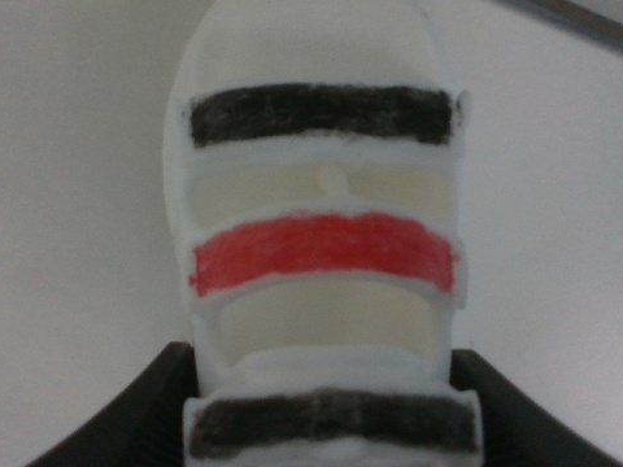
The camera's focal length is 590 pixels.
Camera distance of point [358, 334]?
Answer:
0.08 m
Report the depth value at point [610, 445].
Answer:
0.15 m
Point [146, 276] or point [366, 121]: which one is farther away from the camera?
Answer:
point [146, 276]
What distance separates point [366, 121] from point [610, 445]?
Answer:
0.11 m
